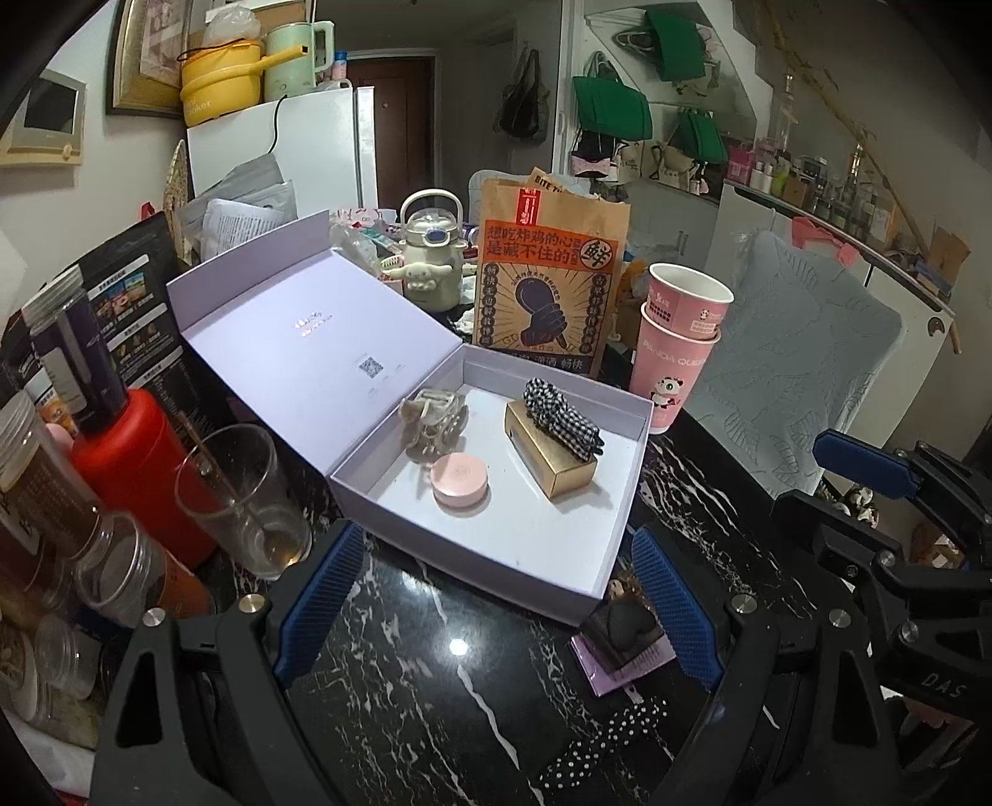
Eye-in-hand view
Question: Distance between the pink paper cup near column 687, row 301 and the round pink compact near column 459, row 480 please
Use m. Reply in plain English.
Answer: Measured point to point, the pink paper cup near column 687, row 301 and the round pink compact near column 459, row 480 are 0.255 m apart.

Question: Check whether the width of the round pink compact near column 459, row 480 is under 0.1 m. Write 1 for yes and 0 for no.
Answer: 1

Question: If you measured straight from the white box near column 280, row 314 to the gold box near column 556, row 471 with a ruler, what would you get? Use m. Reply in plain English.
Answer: Between the white box near column 280, row 314 and the gold box near column 556, row 471, the distance is 0.310 m.

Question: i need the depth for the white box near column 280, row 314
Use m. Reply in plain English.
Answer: The camera sees the white box near column 280, row 314 at a depth of 0.335 m.

